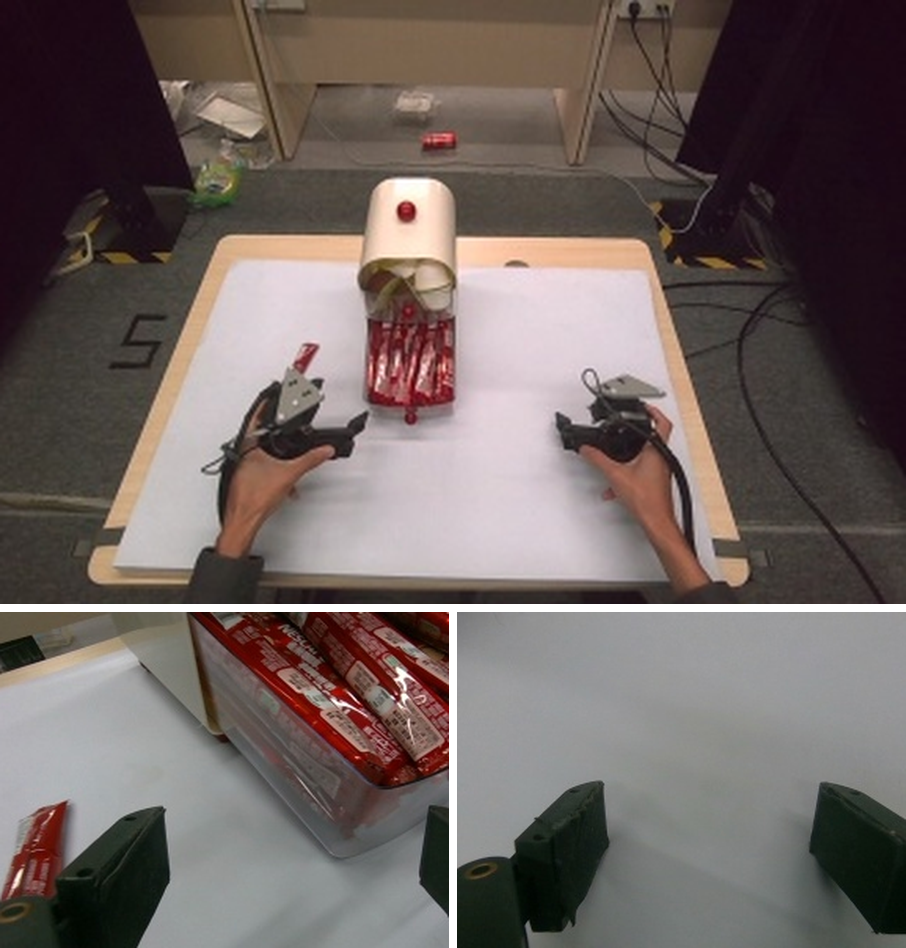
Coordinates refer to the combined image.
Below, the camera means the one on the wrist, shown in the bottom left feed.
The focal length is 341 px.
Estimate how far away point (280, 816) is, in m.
0.175
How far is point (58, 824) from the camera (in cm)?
17.2
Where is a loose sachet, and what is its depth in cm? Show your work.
Pixel: (33, 849)
Opposite edges: (18, 845), (62, 858)
Apparent size = √((62 - 18)² + (858 - 845)²) = 46 px
Actual size ≈ 2.1 cm
Depth = focal length · actual size / apparent size = 341 · 2.1 / 46 = 15.6 cm
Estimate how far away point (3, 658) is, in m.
1.639
